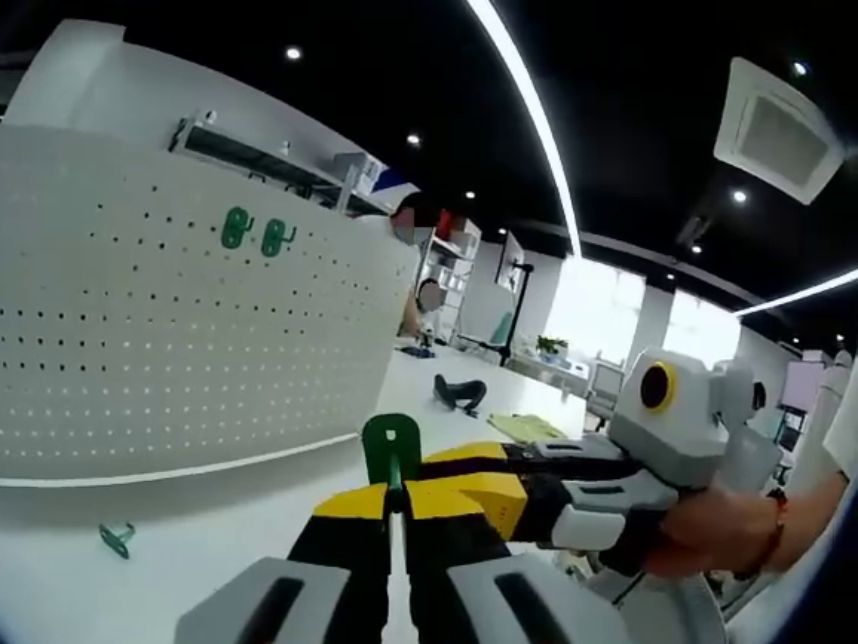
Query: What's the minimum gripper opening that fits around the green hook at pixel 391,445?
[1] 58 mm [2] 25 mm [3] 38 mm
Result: [2]
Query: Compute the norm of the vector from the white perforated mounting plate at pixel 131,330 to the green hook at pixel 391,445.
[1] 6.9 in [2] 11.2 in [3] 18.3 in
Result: [2]
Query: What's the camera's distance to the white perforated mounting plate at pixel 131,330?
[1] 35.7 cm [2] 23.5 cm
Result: [2]
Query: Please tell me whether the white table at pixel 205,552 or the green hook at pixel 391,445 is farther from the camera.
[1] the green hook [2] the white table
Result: [2]
